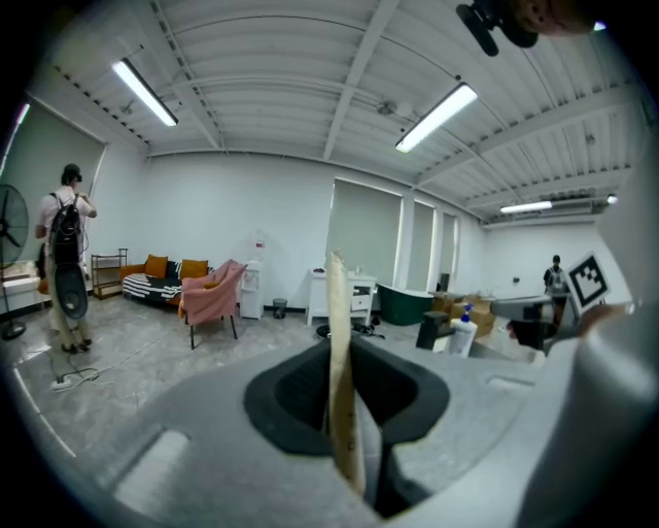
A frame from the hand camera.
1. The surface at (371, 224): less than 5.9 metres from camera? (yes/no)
yes
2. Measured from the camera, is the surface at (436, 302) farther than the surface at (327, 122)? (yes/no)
yes
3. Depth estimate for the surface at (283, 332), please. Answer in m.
1.78 metres
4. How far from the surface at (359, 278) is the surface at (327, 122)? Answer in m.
2.20 metres
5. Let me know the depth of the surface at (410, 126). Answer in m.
1.48 metres
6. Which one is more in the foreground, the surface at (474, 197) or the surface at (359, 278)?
the surface at (359, 278)
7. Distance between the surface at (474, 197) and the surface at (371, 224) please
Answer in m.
2.67 metres
